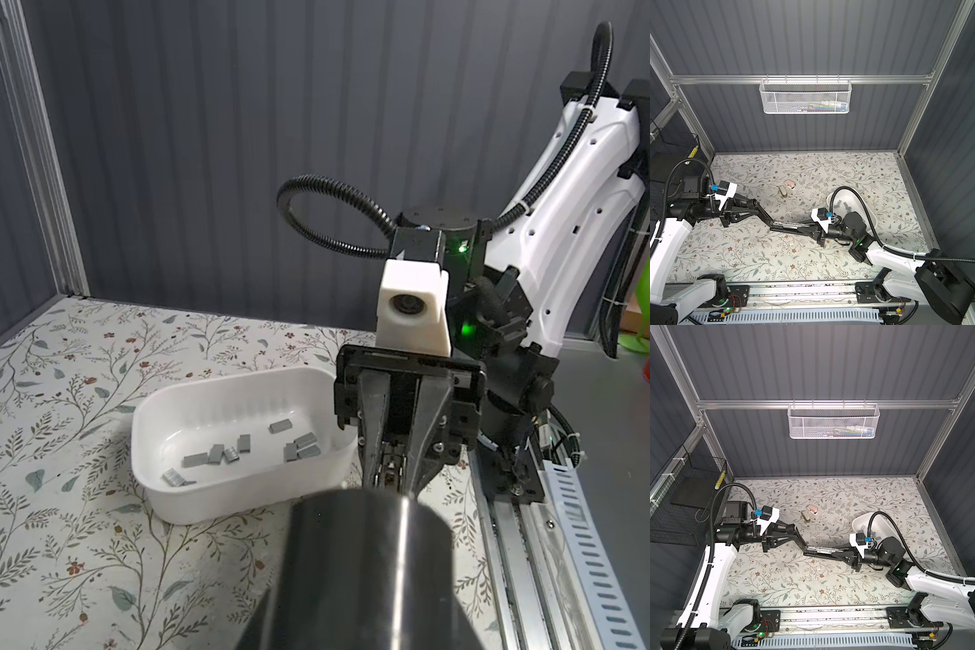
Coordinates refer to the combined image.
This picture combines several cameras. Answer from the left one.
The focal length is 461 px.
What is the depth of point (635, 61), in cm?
65.4
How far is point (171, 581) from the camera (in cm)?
42.9
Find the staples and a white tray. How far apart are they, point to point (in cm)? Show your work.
Staples: pixel (225, 451), depth ~ 55.8 cm
White tray: pixel (235, 394), depth ~ 59.1 cm
Gap in the image plane ~ 6.3 cm
Depth gap = 59.1 - 55.8 = 3.3 cm
Straight-line distance = sqrt(gap in the image plane**2 + depth gap**2) = sqrt(6.3**2 + 3.3**2) = 7.1 cm
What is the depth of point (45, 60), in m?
0.718
